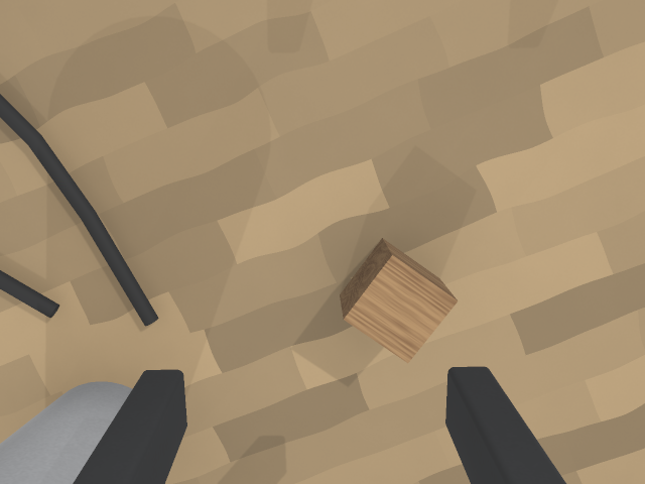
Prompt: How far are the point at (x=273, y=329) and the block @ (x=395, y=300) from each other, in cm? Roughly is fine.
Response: About 6 cm apart.

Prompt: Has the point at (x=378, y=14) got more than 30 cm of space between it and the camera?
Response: No.

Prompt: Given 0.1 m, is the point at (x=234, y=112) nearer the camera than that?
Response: No.

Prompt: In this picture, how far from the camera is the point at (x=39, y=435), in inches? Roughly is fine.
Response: I'd estimate 7 in.

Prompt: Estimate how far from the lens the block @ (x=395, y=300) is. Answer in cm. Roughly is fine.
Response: I'd say 20 cm.

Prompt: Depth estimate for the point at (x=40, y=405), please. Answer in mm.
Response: Depth: 240 mm.

